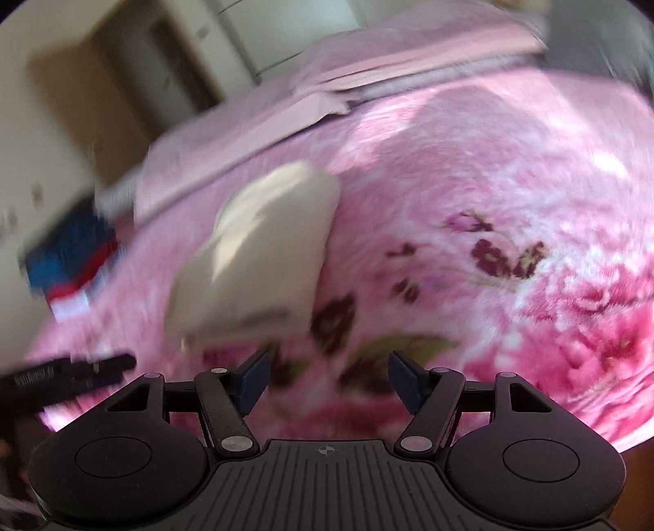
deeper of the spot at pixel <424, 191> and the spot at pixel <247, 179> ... the spot at pixel <247, 179>
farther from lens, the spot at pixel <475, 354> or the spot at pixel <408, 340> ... the spot at pixel <408, 340>
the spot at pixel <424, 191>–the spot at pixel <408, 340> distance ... 0.199 m
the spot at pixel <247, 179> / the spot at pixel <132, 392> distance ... 0.640 m
